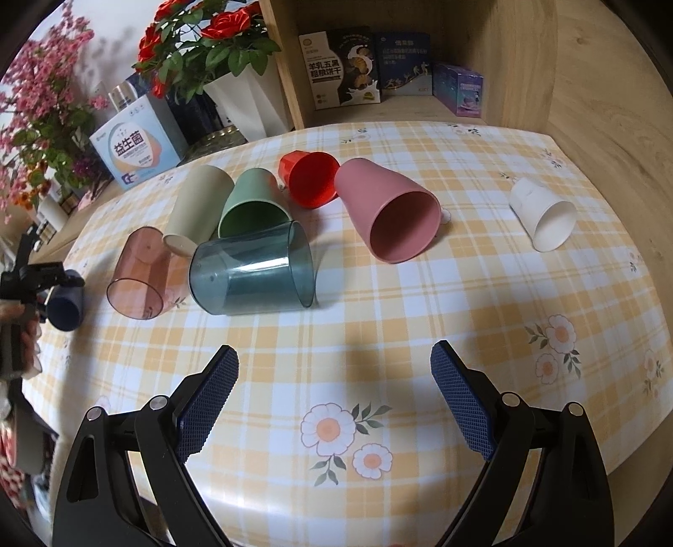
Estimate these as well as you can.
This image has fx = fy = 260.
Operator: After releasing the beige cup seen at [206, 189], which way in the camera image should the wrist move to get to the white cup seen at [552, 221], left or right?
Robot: Right
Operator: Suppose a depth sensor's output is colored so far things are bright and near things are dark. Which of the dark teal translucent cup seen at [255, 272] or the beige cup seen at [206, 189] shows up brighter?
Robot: The beige cup
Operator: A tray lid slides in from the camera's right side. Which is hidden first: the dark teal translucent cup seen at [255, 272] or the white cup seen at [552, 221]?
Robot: The white cup
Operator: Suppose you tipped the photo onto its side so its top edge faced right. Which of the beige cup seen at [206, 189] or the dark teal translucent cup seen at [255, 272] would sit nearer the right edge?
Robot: The beige cup
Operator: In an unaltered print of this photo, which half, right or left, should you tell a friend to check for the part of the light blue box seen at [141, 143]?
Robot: Left
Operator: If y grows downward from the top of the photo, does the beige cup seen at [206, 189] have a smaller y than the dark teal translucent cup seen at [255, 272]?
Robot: Yes
